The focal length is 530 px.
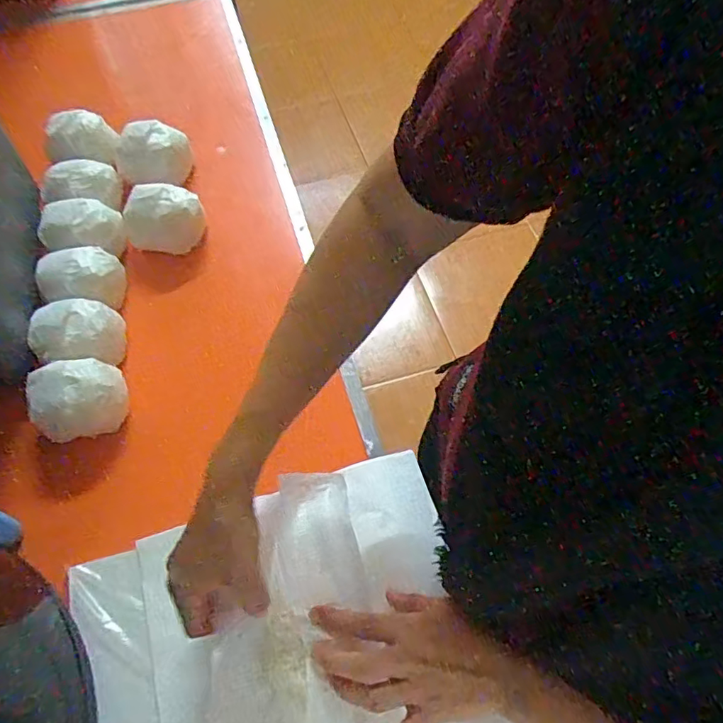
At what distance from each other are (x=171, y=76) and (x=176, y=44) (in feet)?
0.344

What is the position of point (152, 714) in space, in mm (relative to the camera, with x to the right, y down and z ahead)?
(-164, 276, 401)

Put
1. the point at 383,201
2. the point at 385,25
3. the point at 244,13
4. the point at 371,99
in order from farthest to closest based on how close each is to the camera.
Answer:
1. the point at 371,99
2. the point at 385,25
3. the point at 244,13
4. the point at 383,201

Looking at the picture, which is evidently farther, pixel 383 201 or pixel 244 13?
pixel 244 13

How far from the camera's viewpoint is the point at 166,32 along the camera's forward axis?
97.0 cm

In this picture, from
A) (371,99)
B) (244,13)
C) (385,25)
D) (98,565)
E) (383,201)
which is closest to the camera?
(383,201)

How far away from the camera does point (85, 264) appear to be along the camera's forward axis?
1.850ft

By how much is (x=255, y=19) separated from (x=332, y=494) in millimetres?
490

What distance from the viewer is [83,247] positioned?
0.568 metres

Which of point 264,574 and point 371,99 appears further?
point 371,99

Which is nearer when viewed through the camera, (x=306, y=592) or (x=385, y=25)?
(x=306, y=592)

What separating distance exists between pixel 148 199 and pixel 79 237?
3.35 inches

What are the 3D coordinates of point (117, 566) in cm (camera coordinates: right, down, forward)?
(-21.8, 18.3, 46.1)

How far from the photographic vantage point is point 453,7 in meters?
0.643

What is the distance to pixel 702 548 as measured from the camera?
0.322 meters

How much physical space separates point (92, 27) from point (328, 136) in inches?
20.95

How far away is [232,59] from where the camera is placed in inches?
44.31

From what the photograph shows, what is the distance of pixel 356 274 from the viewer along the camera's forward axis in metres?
0.385

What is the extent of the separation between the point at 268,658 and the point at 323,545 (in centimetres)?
9.2

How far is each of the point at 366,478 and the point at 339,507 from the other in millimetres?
39

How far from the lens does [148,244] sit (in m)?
0.611

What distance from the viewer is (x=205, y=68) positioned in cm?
111.1

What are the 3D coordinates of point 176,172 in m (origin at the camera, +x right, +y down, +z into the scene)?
(-0.233, -0.236, 0.673)
